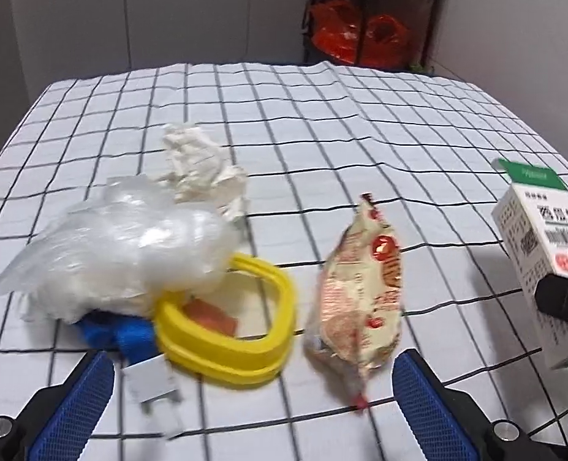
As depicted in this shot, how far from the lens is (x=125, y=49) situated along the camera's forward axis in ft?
3.077

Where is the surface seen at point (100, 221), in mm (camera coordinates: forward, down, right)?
(144, -4, -76)

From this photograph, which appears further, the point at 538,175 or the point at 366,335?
the point at 538,175

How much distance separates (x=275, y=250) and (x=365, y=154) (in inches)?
5.61

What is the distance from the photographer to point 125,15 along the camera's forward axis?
86.9 cm

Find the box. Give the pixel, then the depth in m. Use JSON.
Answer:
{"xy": [542, 237], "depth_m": 0.153}

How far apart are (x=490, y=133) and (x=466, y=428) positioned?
45.0 centimetres

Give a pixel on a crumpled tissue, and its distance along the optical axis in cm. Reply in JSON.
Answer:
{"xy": [198, 166], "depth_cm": 21.2}

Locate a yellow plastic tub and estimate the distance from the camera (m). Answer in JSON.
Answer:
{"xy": [228, 329], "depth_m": 0.170}

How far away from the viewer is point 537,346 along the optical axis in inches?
7.66

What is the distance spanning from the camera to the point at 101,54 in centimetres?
92.5

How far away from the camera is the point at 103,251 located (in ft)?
0.443

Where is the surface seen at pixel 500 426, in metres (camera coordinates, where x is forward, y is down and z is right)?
(0.068, 0.044, 0.052)

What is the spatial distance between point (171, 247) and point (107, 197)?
42 millimetres

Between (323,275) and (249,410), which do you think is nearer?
(249,410)

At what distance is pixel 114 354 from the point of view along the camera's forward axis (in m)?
0.169

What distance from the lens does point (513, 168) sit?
7.40 inches

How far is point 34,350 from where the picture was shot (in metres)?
0.160

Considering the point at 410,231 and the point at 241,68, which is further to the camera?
the point at 241,68

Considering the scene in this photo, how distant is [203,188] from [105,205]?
0.070 metres

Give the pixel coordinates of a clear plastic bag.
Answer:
[119, 256]
